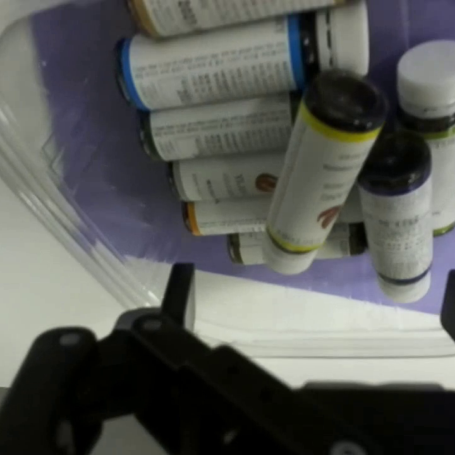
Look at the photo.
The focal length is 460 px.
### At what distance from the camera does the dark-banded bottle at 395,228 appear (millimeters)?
161

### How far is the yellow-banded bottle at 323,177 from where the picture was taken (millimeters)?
138

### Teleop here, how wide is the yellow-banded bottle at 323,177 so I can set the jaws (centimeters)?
2.3

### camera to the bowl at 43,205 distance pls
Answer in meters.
0.251

